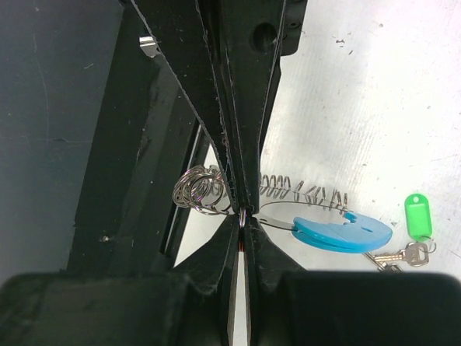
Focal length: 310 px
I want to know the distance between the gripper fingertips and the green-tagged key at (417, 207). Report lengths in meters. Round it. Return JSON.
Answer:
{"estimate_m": 0.24}
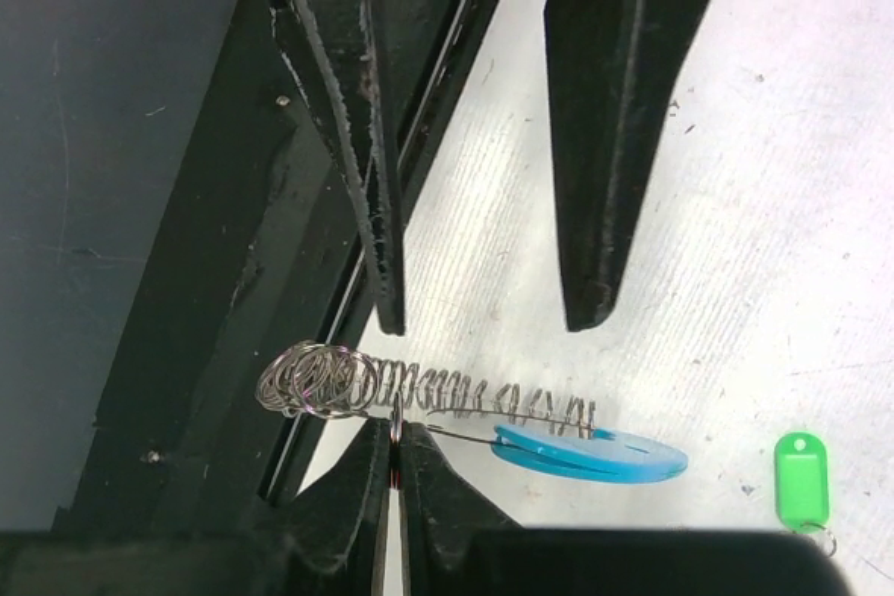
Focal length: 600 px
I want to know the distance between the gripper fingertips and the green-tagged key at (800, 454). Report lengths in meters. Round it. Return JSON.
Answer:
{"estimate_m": 0.24}
